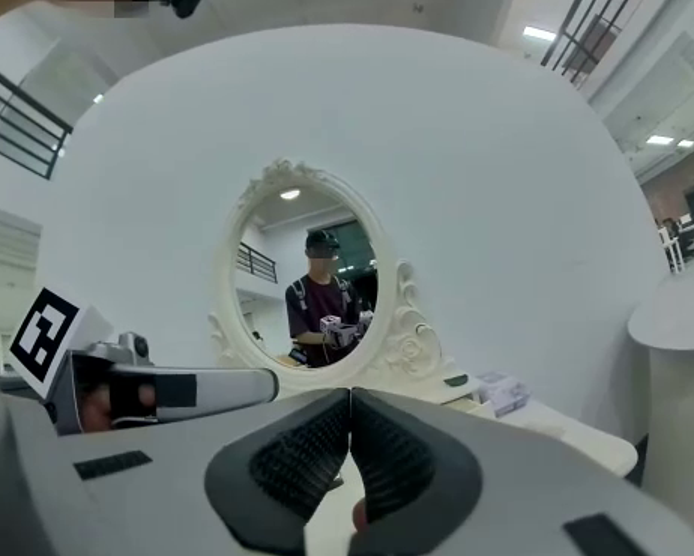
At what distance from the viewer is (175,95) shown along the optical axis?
0.819 m

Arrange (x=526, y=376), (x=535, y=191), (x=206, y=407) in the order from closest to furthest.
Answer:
(x=206, y=407), (x=526, y=376), (x=535, y=191)

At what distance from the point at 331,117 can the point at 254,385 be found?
89.7 cm

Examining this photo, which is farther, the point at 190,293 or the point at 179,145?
the point at 179,145

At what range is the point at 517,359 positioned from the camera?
0.569m

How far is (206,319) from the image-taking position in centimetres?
64.4

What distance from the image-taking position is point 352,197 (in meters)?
0.659

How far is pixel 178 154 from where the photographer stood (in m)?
0.750

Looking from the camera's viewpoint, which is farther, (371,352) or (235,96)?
(235,96)

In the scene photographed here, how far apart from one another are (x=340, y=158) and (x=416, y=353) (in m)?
0.648

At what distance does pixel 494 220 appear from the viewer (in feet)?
2.129

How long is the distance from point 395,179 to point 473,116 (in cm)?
47.9

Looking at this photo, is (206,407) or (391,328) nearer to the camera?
(206,407)

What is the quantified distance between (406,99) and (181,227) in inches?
38.58

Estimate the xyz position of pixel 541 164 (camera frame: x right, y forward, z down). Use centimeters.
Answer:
(76.3, 67.1, -44.8)

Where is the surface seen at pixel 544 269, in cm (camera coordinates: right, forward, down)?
(65.1, 60.8, -2.7)

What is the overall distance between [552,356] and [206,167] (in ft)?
4.497

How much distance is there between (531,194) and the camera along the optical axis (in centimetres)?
65.4

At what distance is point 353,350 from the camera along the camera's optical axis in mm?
583

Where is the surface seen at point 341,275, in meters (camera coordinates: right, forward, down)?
(-0.016, 0.708, -0.007)

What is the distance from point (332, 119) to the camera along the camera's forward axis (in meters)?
0.737

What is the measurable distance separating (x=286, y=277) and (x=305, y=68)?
942mm

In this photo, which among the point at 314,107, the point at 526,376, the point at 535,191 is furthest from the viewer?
the point at 314,107
